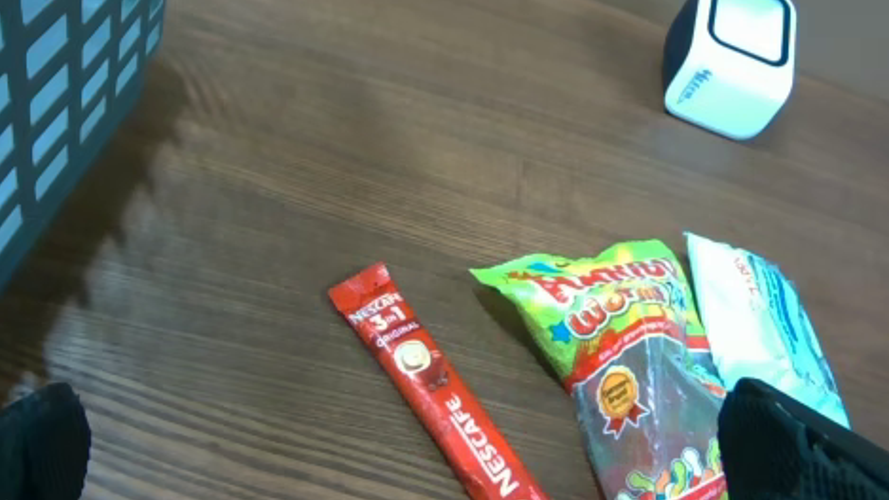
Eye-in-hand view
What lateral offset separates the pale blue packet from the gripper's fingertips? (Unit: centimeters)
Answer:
19.2 cm right.
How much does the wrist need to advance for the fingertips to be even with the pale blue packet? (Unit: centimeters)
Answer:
18.7 cm.
